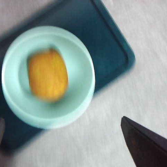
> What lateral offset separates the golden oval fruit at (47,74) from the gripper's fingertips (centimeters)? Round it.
left by 2 cm
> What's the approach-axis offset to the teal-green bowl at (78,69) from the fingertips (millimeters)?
136 mm
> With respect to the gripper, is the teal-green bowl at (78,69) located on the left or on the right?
right
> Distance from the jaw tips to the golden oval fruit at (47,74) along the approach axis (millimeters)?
109 mm
